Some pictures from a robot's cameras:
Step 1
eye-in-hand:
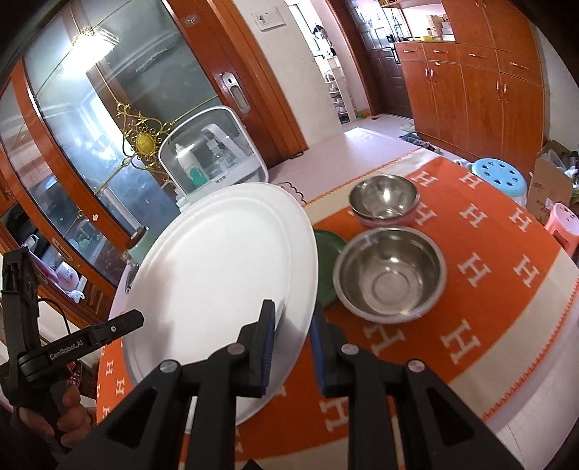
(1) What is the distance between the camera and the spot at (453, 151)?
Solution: 146.2 cm
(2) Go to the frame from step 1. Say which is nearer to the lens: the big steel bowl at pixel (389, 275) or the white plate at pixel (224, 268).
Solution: The white plate
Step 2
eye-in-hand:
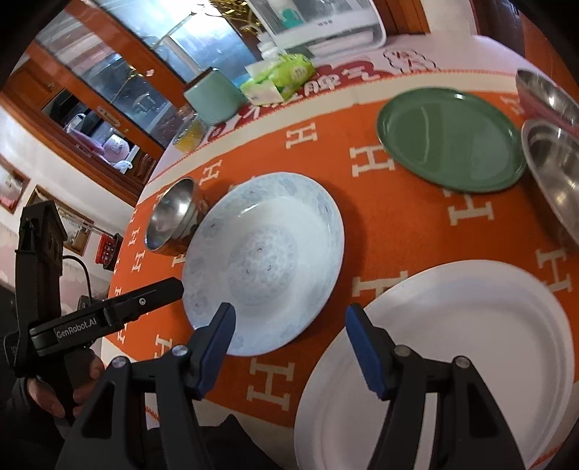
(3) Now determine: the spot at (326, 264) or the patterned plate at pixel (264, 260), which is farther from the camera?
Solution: The patterned plate at pixel (264, 260)
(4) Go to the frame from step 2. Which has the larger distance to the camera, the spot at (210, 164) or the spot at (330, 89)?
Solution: The spot at (210, 164)
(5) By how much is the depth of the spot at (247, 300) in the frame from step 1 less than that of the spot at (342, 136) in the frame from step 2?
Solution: 7.6 cm
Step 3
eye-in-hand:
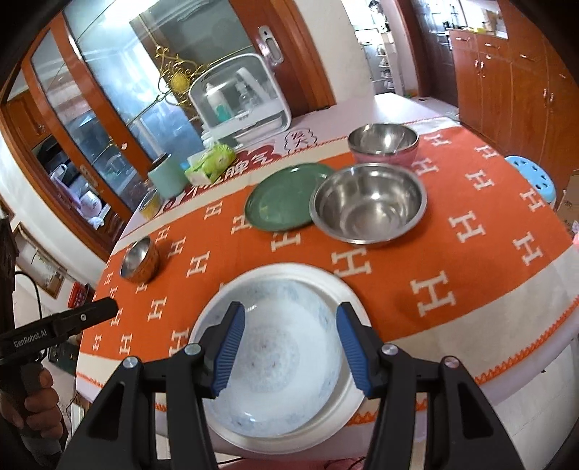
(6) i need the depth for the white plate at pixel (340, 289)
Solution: 22.9 cm
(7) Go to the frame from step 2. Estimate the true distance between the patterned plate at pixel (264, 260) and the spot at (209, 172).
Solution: 23.7 cm
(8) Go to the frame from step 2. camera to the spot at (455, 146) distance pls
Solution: 16.0 cm
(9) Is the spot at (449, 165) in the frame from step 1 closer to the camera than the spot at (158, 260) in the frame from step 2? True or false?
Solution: False
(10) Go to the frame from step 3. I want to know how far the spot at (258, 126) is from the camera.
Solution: 60.2 cm
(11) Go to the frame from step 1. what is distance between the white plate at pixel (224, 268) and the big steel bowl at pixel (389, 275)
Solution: 23.7 cm
